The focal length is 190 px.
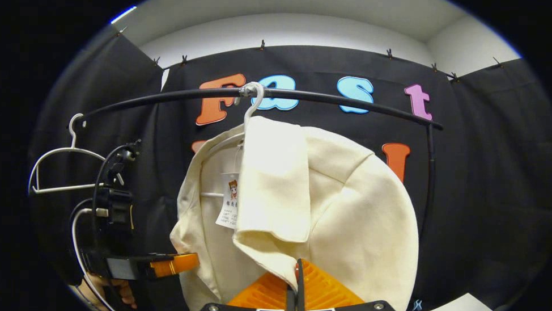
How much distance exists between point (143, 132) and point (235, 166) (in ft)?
3.181

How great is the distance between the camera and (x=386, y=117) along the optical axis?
756 mm

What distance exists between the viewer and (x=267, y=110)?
881 millimetres

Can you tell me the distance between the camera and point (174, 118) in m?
0.984

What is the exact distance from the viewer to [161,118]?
3.169 ft

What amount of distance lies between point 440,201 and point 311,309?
1014 millimetres

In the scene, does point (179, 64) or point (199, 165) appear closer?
point (199, 165)

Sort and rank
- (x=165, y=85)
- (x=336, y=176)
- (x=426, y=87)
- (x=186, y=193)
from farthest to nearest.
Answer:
(x=165, y=85), (x=426, y=87), (x=186, y=193), (x=336, y=176)

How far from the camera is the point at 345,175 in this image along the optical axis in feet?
0.559

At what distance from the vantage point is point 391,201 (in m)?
0.134

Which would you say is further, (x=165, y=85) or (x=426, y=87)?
(x=165, y=85)

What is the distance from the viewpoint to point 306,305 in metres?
0.060

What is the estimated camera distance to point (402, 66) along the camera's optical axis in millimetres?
826

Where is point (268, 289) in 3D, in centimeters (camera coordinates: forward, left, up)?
(8.1, 0.7, -9.1)

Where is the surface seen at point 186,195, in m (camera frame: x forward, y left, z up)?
(0.301, 0.168, -0.078)

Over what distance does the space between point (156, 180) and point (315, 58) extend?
4.135 ft

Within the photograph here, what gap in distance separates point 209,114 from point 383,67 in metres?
1.069

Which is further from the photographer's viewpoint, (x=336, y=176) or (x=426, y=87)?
(x=426, y=87)

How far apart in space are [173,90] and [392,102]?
1305mm

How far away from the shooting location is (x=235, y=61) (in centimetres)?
100.1

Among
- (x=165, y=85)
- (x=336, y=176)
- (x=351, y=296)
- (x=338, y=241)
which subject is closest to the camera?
(x=351, y=296)

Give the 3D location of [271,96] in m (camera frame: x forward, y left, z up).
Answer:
(0.287, 0.009, 0.112)

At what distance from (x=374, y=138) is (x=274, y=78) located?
0.640 m
